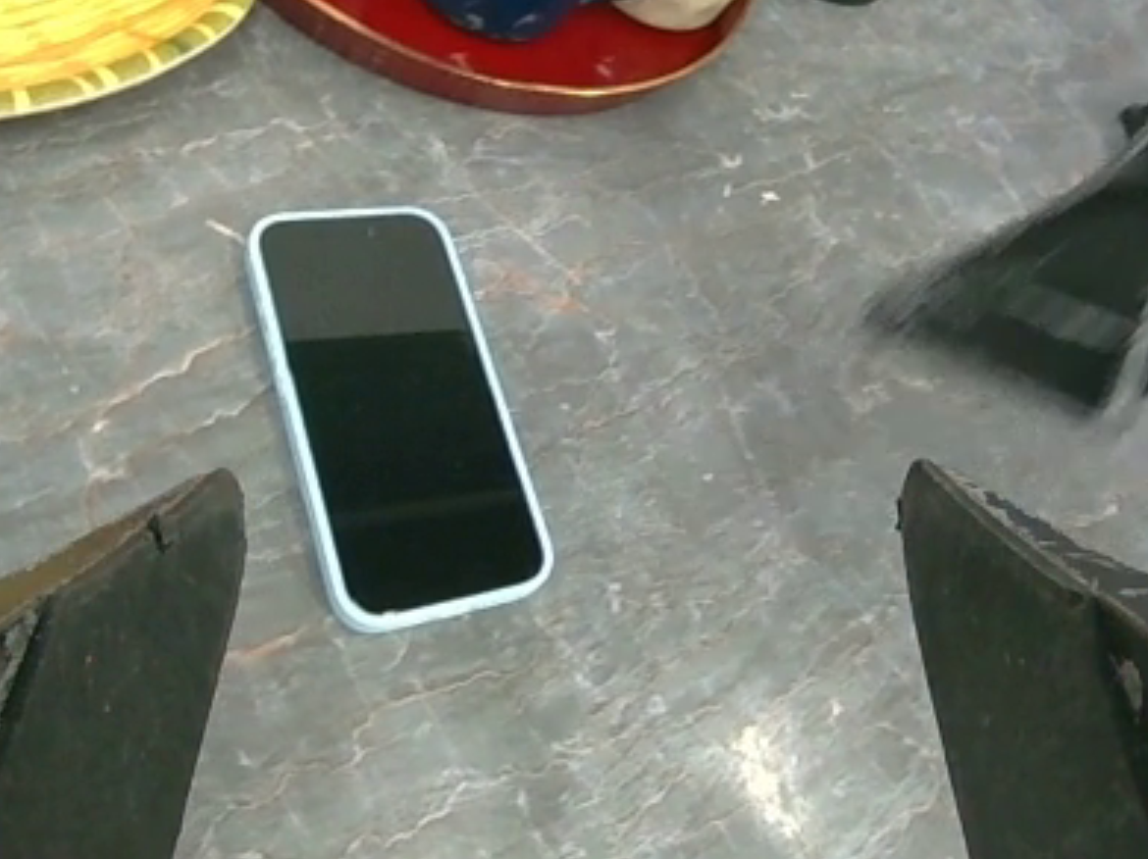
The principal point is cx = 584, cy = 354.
Q: Give the 3D coordinates of the phone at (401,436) relative to the camera origin, in metres, with the axis convention x right, y down, z forward.
A: (-0.061, 0.027, 0.386)
